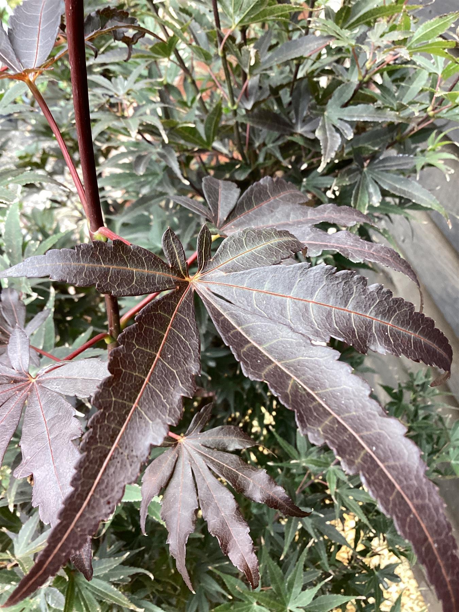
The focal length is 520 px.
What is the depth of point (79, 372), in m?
0.114
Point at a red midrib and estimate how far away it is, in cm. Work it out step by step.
Location: (331, 306)
Opposite edges: (199, 278), (448, 355)
Size in the image = √((448 - 199)² + (355 - 278)²) = 261 px
True size ≈ 5.1 cm
Depth = focal length · true size / size in the image = 520 · 5.1 / 261 = 10.2 cm
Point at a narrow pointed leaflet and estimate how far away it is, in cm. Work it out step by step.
Location: (126, 423)
Opposite edges: (11, 602), (189, 289)
Size in the image = √((189 - 11)² + (602 - 289)²) = 360 px
True size ≈ 6.1 cm
Depth = focal length · true size / size in the image = 520 · 6.1 / 360 = 8.8 cm
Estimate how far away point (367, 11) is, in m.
0.167
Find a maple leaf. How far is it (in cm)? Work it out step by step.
Location: (292, 218)
Opposite edges: (174, 196), (413, 270)
Size in the image = √((413 - 174)² + (270 - 196)²) = 250 px
True size ≈ 6.8 cm
Depth = focal length · true size / size in the image = 520 · 6.8 / 250 = 14.1 cm
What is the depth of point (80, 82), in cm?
10.3
